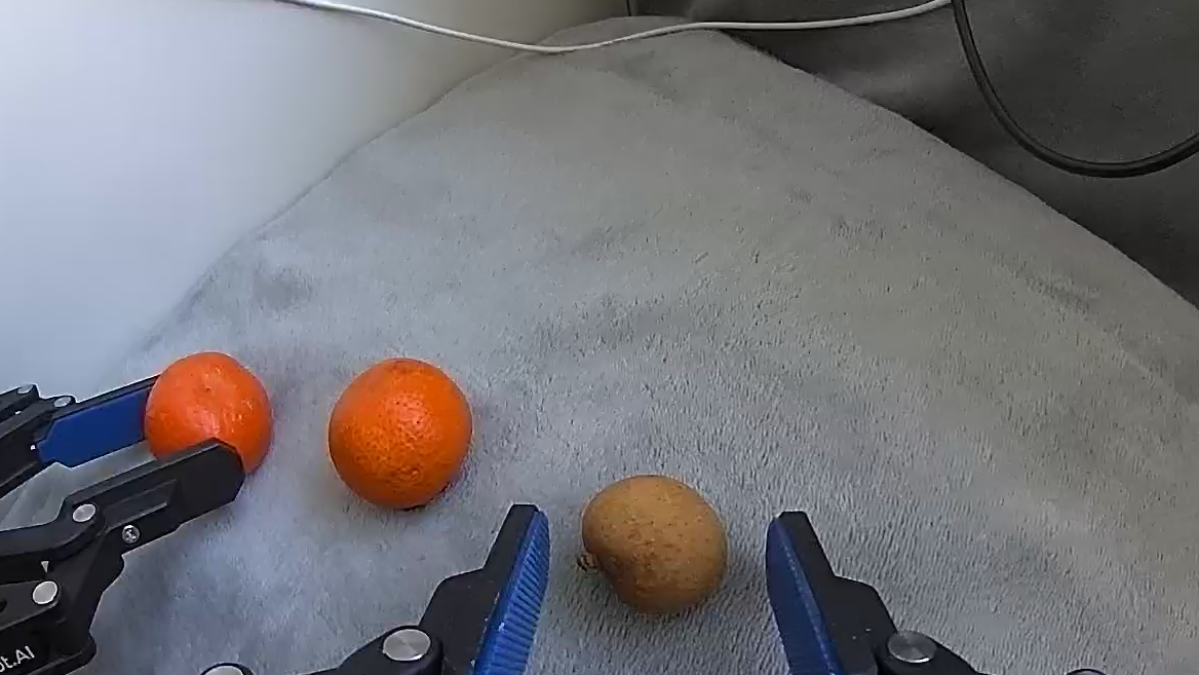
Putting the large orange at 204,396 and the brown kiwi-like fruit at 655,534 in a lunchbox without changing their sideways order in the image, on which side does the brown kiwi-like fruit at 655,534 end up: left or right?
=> Right.
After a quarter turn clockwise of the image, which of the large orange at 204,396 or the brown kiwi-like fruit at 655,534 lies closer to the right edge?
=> The large orange.
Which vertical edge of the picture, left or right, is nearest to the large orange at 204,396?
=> Left.
